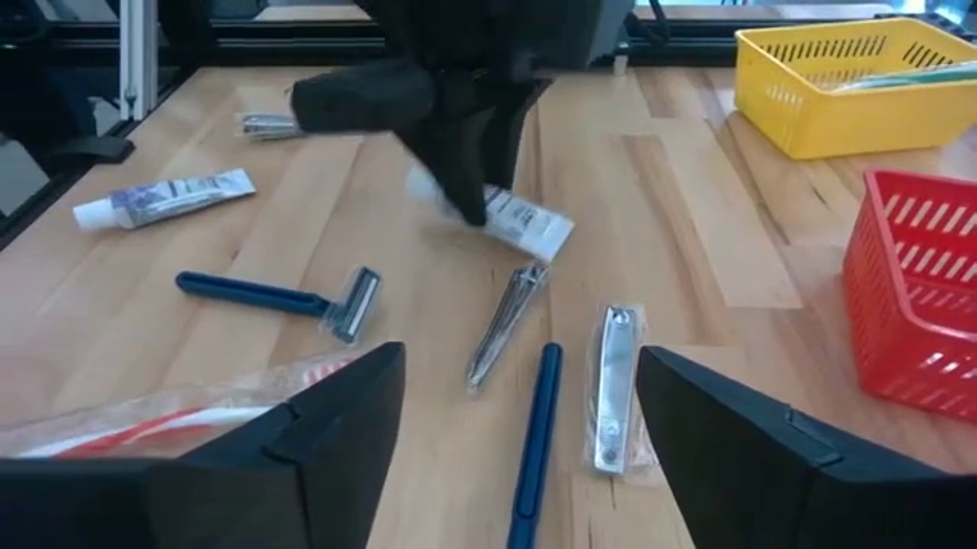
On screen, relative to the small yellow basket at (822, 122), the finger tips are lower.
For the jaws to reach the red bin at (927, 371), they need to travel 16.9 centimeters right, 5.0 centimeters down and 7.7 centimeters forward.
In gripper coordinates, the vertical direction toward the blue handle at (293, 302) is down.
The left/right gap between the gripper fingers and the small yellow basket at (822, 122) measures 21.3 centimeters right.
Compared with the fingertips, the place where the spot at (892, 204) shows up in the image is higher.
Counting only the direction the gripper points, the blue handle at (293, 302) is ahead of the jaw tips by 13.9 centimeters.
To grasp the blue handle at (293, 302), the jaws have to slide left.
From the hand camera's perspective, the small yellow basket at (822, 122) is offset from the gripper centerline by 3.7 centimeters up.
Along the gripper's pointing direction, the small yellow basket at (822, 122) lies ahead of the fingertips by 24.5 centimeters.
